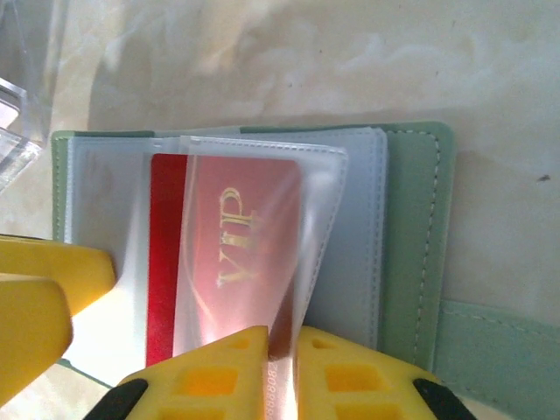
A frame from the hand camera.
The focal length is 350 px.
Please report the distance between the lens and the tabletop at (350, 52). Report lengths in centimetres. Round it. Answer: 9 centimetres
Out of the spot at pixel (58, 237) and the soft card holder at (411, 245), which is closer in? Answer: the soft card holder at (411, 245)
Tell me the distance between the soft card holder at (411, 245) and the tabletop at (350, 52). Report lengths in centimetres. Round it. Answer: 5 centimetres
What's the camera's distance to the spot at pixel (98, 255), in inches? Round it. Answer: 5 inches
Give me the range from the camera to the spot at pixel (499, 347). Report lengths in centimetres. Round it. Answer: 7 centimetres
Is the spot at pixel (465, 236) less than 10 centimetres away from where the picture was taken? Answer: yes
